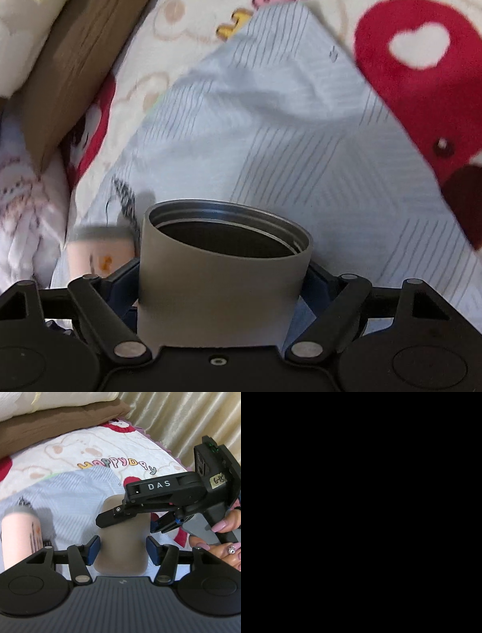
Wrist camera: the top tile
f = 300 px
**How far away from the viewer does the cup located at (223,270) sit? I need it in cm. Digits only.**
9.6

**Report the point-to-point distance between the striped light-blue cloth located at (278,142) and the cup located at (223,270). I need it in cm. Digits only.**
10.8

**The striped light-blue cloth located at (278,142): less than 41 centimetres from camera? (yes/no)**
Yes

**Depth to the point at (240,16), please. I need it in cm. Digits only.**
22.3

